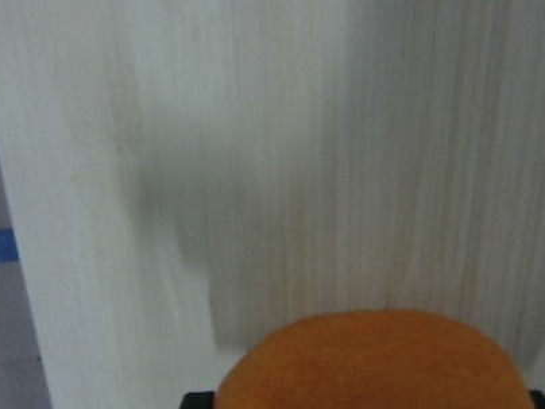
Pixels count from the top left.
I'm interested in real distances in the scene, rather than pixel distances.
Q1. What's the spatial distance between the point at (76,370) and the point at (271,0)?
A1. 12.0cm.

Q2. For this image, is the camera closer to the point at (482,69) or not, when compared with the point at (520,321)?
A2. Yes.

Q3. Check which of the point at (271,0) and the point at (84,358) is farther from the camera.
A3. The point at (84,358).

Q4. What depth would a depth sensor at the camera report for the point at (76,370)?
A4. 18.8cm.

